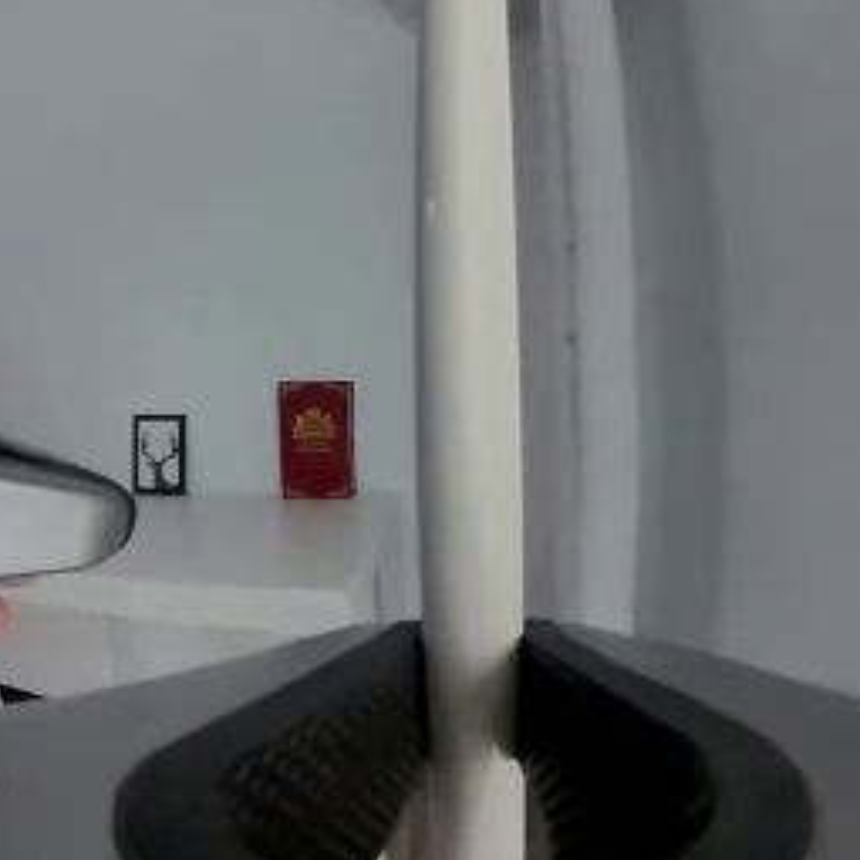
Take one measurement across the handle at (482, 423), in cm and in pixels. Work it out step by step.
True span ≈ 1.9 cm
Edges: (418, 425), (519, 422)
Apparent span = √((519 − 418)² + (425 − 422)²) = 101 px
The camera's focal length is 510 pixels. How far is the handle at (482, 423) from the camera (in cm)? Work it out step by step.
Depth = focal length × true span / apparent span = 510 × 1.9 / 101 = 9.6 cm
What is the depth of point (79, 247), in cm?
117.8
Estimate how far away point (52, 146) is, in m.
1.18
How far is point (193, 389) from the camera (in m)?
1.18
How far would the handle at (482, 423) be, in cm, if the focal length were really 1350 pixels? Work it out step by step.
Depth = focal length × true span / apparent span = 1350 × 1.9 / 101 = 25.4 cm
